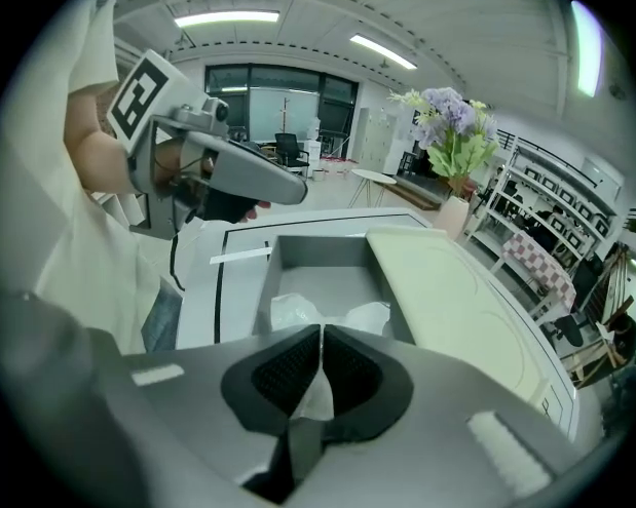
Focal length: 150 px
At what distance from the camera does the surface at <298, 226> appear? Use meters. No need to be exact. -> 0.3 meters
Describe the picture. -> A gripper's view of a white table with an open grey box holding white plastic, a pale green board and a vase of purple flowers, while a person on the left holds another gripper in a large room with shelves and chairs.
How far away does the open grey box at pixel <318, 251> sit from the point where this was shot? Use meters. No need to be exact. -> 0.2 meters
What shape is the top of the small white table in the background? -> Round
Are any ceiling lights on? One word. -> Yes
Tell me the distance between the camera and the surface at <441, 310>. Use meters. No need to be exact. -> 0.1 meters
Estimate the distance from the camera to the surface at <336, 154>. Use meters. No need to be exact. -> 3.8 meters
